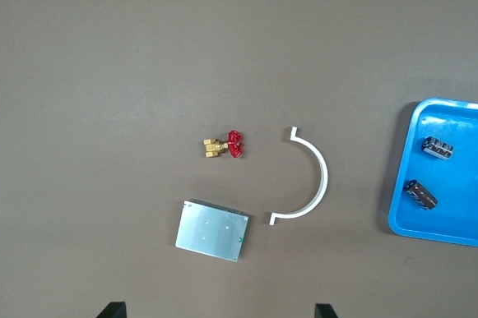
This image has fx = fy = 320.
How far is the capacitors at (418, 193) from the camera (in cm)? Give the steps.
Physical span ≈ 7.1 cm
Edge pixels: (406, 182), (434, 208)
Span in the image = sqrt((434 - 406)^2 + (208 - 182)^2) = 38 px
Depth = focal length * physical span / span in the image = 320 * 7.1 / 38 = 59.8 cm
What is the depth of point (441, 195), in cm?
63.6
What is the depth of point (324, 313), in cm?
13.8
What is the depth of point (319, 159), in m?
0.611
